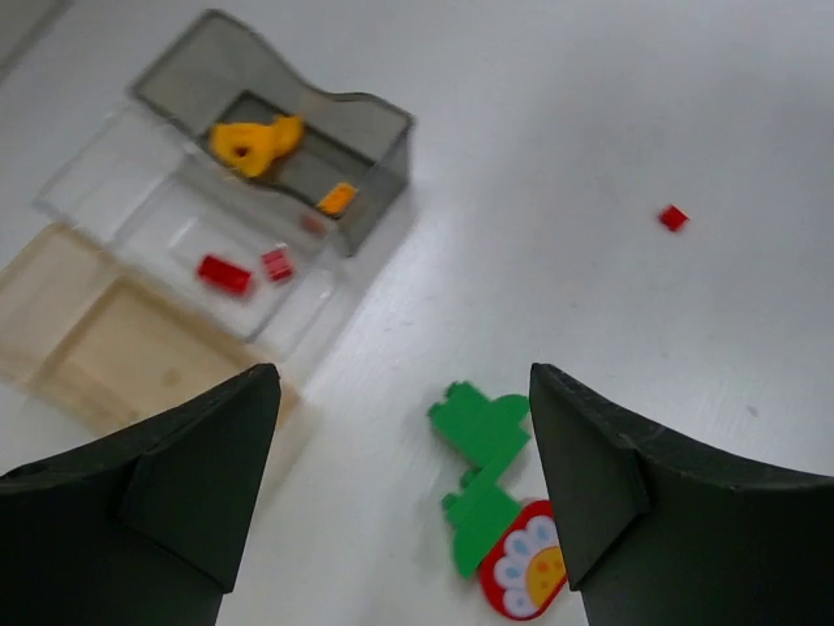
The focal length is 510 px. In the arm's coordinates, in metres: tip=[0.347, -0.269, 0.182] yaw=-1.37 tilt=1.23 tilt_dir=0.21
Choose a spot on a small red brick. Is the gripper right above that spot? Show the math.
Small red brick: pixel (673, 218)
Going straight down, the gripper lands at: (420, 441)
Gap right in the image ≈ 0.171 m
Gap up in the image ≈ 0.144 m
Image right, in the arm's axes = (cos(yaw), sin(yaw)) = (cos(-1.37), sin(-1.37)) = (0.199, -0.980)
Image up, in the arm's axes = (-sin(yaw), cos(yaw)) = (0.980, 0.199)
Move = gap right · image right + gap up · image up = 0.171 · (0.199, -0.980) + 0.144 · (0.980, 0.199) = (0.175, -0.139) m
Target = tip + move = (0.347, -0.269) + (0.175, -0.139) = (0.522, -0.408) m
Distance to move = √(0.175² + (-0.139)²) = 0.223 m
Lined up (within 0.02 m)? 0.223 ≥ 0.02, so no
